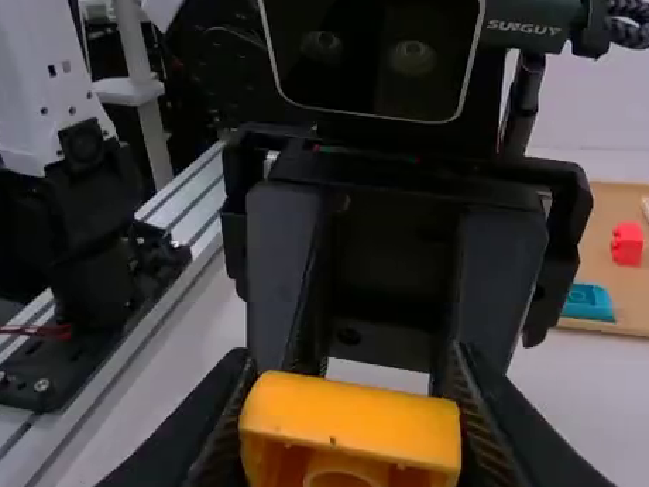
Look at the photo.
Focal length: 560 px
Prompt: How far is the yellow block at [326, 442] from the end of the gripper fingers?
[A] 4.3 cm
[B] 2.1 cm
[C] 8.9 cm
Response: B

